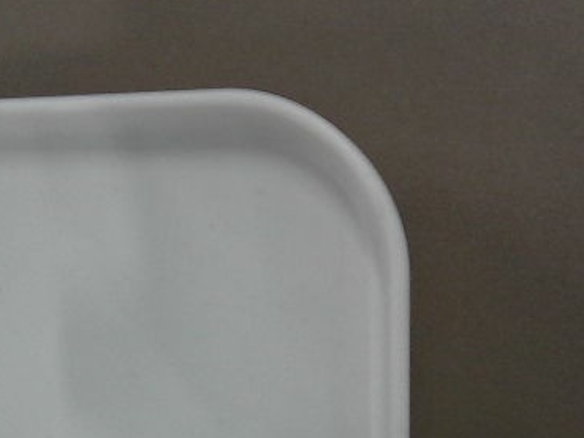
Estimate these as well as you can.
Going straight from the surface at (478, 182) to the surface at (440, 198) covers 0.9 centimeters.
Seen from the camera, the surface at (225, 282) lies at a depth of 16.5 centimeters.
The surface at (478, 182) has a depth from the camera of 15.6 centimeters.
From the lens, the surface at (16, 76) is about 19.2 centimeters away.
The Euclidean distance from the surface at (75, 309) to the surface at (19, 7) measures 7.7 centimeters.
